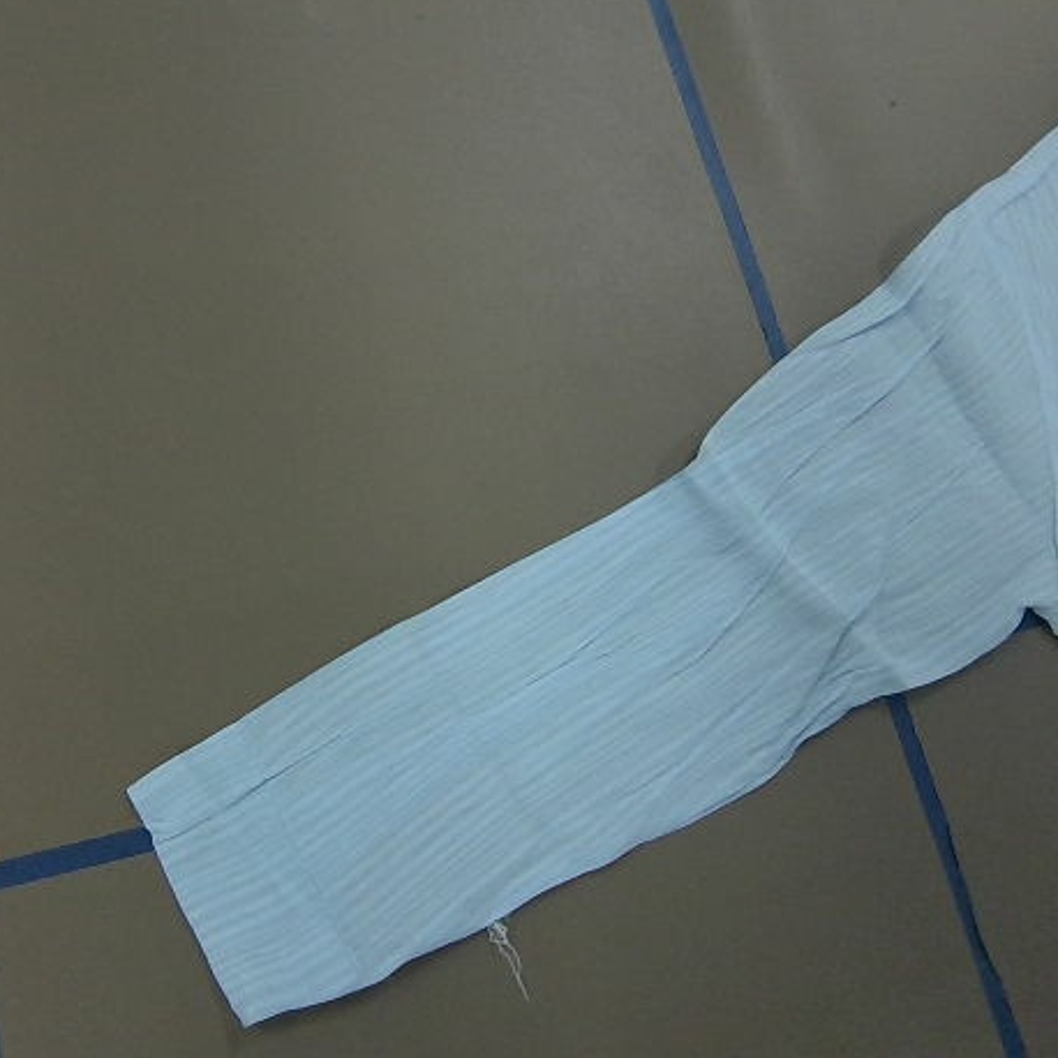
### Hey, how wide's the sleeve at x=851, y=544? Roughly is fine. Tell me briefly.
Looks like 132 mm.

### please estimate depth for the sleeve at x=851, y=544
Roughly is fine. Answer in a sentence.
I'd say 504 mm.

